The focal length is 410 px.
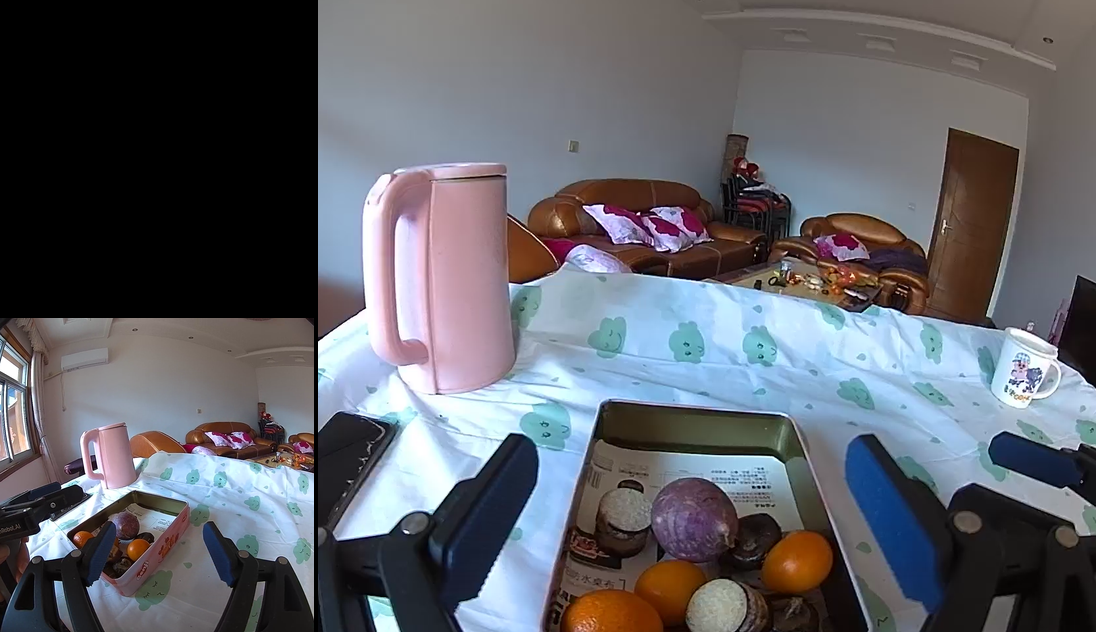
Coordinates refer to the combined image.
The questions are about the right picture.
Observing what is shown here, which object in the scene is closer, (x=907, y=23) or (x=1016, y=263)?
(x=907, y=23)

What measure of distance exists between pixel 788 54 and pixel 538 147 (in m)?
3.42

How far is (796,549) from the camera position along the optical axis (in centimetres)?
18.4

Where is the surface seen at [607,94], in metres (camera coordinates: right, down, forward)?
(-0.791, -1.812, 2.838)

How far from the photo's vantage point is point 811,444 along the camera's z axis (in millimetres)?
348

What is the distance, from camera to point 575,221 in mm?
2503

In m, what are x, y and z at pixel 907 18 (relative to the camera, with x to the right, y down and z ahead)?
(1.916, -2.807, 2.652)

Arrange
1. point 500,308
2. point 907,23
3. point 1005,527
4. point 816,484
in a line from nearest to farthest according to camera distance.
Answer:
point 1005,527 → point 816,484 → point 500,308 → point 907,23

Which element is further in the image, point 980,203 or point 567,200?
point 980,203

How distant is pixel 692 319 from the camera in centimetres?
51.4

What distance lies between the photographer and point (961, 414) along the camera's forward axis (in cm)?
42.1

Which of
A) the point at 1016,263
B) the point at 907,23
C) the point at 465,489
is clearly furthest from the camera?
the point at 1016,263

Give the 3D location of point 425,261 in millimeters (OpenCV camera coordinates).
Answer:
(-243, -49, 285)

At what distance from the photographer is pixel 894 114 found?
148.12 inches

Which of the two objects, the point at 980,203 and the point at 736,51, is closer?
the point at 980,203

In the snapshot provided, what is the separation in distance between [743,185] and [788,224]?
715 mm

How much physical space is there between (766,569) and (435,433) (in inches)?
10.53

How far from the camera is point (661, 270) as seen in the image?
2513mm

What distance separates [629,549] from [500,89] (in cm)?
274.4

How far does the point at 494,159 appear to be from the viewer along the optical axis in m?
2.20

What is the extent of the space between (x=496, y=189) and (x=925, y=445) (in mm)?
494

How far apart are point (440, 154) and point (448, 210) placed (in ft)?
7.31

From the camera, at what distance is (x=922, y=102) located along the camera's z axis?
3.56m
